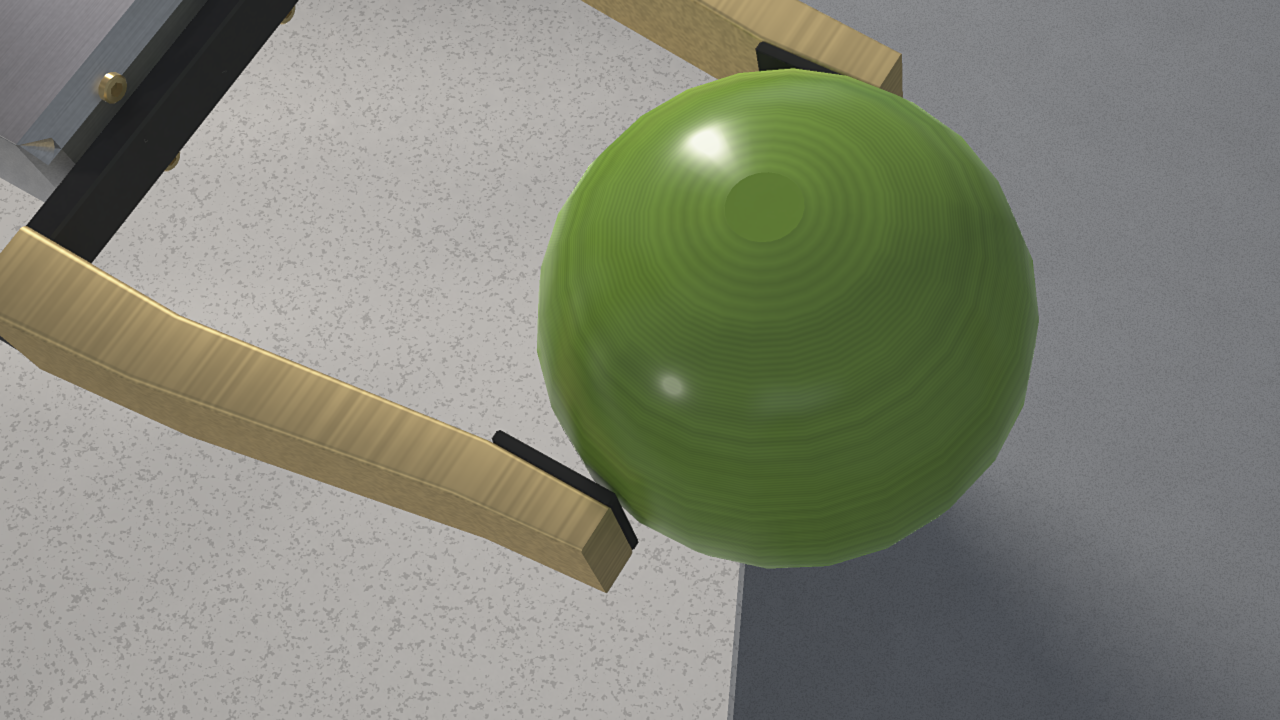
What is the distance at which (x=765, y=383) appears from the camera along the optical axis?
0.664 feet

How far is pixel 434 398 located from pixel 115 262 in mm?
143

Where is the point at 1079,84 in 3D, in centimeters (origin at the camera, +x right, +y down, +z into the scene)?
(41.7, -26.1, 156.3)

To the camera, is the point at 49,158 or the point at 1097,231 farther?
the point at 1097,231

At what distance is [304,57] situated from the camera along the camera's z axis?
704 mm

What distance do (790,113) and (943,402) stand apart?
0.139 ft

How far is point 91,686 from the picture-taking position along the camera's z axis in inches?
21.56

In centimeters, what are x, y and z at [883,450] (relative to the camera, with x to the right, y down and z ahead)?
(3.1, 1.1, 20.6)

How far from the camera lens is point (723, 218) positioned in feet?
0.677

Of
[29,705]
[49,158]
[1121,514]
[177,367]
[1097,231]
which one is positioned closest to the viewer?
[177,367]

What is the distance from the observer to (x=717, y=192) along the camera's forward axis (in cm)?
20.8

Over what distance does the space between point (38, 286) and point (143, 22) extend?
1.92 inches

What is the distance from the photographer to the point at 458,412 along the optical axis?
0.607m

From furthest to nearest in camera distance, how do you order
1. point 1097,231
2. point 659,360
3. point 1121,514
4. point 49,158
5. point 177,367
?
1. point 1097,231
2. point 1121,514
3. point 49,158
4. point 177,367
5. point 659,360

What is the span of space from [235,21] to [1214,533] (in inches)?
45.99

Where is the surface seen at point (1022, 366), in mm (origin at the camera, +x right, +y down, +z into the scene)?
(51, 1, 218)

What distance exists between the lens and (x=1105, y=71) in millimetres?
1573

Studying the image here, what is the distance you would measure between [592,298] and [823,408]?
34 mm

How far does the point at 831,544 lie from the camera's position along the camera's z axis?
0.218m

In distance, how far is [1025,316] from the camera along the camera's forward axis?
0.218 meters

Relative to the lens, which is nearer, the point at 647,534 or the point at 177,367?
the point at 177,367

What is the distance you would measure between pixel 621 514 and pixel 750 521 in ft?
0.073

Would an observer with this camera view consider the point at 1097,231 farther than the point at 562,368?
Yes
